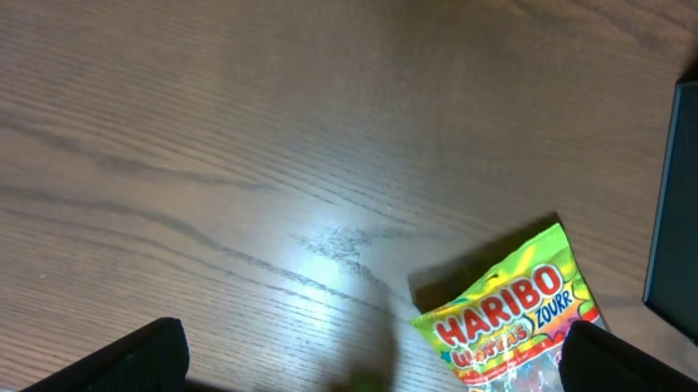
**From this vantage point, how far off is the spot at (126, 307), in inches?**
Roughly 15.0 inches.

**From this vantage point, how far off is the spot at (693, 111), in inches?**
Roughly 11.1 inches.

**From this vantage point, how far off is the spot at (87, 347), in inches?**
Roughly 15.5 inches.

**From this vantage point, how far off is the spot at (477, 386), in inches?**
Roughly 13.0 inches.

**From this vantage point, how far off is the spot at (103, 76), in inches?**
Roughly 13.5 inches.

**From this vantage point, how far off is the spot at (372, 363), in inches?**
Roughly 14.4 inches.

